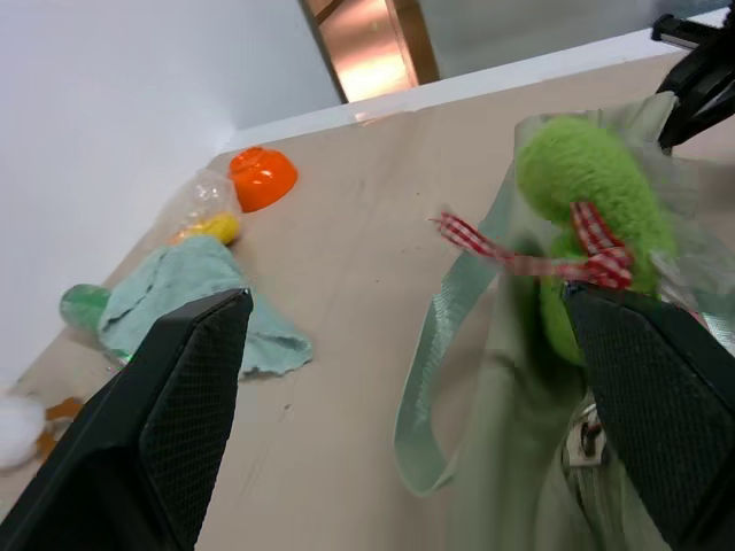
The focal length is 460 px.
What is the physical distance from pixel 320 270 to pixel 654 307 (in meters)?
0.390

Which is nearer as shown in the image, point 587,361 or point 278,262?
point 587,361

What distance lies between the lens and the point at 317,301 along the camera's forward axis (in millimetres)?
421

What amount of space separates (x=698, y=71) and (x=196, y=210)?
1.461ft

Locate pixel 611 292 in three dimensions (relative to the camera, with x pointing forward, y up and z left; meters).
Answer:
(0.090, -0.003, -0.049)

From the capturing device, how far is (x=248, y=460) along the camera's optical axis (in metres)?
0.322

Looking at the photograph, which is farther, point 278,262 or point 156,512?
point 278,262

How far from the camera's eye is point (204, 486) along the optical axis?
0.239ft

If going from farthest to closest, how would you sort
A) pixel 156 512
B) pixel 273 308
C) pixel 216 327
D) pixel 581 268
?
pixel 273 308, pixel 581 268, pixel 216 327, pixel 156 512

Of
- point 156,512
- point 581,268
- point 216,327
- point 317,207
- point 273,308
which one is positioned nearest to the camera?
point 156,512

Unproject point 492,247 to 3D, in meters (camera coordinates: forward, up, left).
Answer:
(0.136, 0.009, -0.037)

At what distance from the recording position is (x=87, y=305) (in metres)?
0.476

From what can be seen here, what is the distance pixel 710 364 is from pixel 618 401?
0.062 ft

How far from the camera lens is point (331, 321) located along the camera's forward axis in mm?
393

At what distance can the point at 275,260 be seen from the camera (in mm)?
499

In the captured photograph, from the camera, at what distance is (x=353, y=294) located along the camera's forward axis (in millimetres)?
409

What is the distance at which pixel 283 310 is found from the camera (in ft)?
1.413

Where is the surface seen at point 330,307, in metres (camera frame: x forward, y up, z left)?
(0.407, -0.028, 0.034)

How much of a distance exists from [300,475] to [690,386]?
0.277 meters

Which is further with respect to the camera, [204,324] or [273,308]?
[273,308]

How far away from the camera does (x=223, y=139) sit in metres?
0.850

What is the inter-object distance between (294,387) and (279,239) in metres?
0.221

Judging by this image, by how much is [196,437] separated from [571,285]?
0.266 ft
